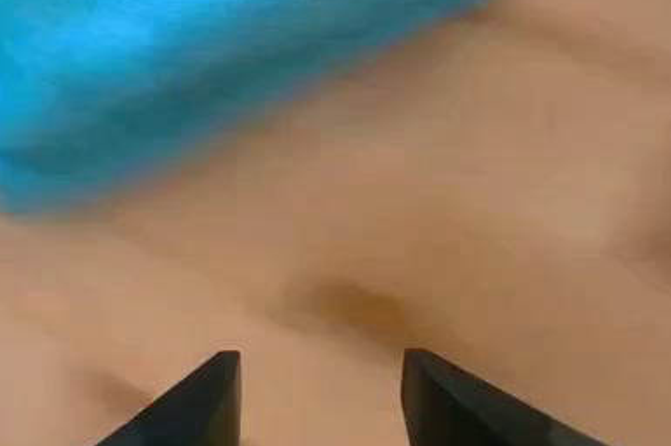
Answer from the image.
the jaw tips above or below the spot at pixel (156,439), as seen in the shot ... above
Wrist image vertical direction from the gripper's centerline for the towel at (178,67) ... up
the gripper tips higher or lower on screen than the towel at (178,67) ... lower
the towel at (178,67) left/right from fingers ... 0.04 m left
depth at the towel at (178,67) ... 0.16 m
